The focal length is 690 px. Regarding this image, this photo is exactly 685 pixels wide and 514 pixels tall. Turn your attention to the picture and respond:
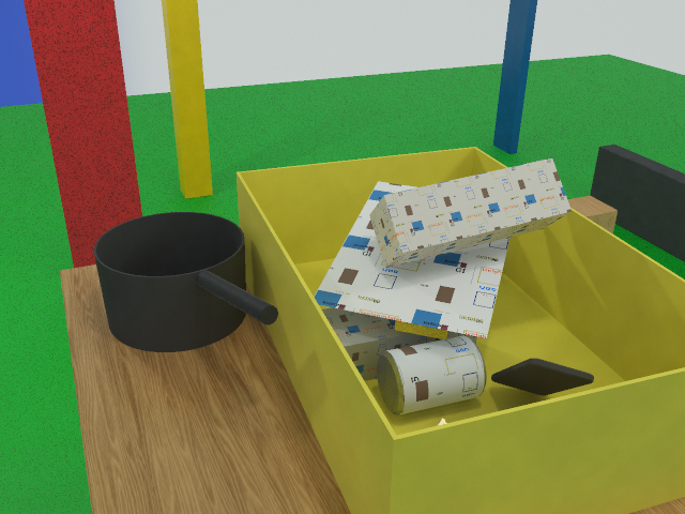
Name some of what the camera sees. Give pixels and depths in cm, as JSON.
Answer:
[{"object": "phone", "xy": [542, 377], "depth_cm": 75.0}, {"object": "pot", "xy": [181, 298], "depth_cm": 87.9}, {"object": "box", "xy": [468, 211], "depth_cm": 84.1}, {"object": "can", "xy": [430, 375], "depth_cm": 77.6}]

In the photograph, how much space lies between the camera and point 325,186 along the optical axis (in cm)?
108.6

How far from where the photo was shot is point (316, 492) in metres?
0.705

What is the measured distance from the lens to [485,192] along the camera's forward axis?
0.852 meters

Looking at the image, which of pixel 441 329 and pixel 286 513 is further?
pixel 441 329

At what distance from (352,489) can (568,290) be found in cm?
45.5

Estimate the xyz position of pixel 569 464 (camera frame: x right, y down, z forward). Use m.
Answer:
(0.202, 0.184, 0.618)

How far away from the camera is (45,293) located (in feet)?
8.406

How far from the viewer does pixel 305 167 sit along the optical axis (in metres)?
1.060

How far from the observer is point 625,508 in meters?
0.680

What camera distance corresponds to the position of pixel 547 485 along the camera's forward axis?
2.037 ft

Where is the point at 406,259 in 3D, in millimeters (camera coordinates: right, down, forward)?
(79, 3, 864)

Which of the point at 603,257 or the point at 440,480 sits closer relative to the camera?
the point at 440,480

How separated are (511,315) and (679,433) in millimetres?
366

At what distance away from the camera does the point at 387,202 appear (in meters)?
0.823

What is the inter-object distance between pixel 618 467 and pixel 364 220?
46.7 cm

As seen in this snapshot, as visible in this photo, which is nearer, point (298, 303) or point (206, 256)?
point (298, 303)

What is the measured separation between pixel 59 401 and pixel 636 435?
1792mm
